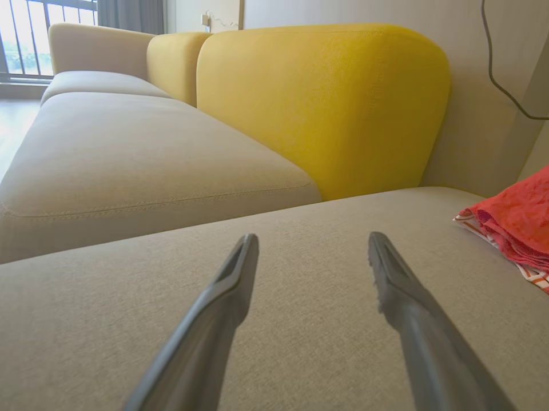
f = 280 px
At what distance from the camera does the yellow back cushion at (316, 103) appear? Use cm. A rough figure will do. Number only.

67

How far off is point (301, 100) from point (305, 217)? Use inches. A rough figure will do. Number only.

18

